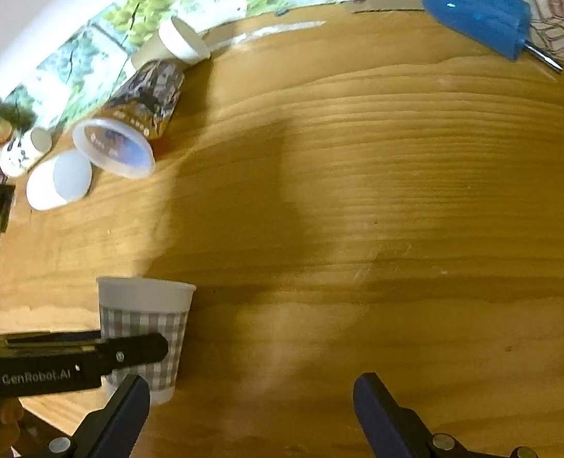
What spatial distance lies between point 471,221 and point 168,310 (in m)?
0.21

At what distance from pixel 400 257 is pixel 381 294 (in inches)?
1.06

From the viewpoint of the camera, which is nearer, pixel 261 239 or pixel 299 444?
pixel 299 444

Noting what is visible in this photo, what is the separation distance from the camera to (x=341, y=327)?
0.19m

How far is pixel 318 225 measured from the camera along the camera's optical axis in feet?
0.72

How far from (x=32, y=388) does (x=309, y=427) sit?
0.16m

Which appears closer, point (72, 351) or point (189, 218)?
point (72, 351)

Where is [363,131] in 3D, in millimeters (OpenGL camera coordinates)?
(64, 78, -234)

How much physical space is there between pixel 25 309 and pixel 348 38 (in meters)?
0.51

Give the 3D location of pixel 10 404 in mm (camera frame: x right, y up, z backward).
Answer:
(-150, -89, -106)

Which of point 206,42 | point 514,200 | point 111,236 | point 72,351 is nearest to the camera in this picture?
point 72,351

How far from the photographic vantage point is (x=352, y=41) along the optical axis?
10.77 inches

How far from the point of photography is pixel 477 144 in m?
0.20

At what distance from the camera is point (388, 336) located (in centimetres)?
18.0

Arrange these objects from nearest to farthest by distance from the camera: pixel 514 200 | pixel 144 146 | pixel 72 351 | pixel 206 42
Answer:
1. pixel 72 351
2. pixel 514 200
3. pixel 144 146
4. pixel 206 42

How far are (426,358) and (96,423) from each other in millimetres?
177

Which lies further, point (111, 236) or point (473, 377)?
point (111, 236)

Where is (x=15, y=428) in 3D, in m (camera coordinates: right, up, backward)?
(-0.151, -0.104, -0.103)

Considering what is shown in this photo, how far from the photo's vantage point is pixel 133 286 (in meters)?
0.18

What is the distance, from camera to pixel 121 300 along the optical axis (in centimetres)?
17.7

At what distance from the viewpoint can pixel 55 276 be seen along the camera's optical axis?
1.002 ft

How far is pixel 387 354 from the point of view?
0.18 meters

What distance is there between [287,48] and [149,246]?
24.4 cm
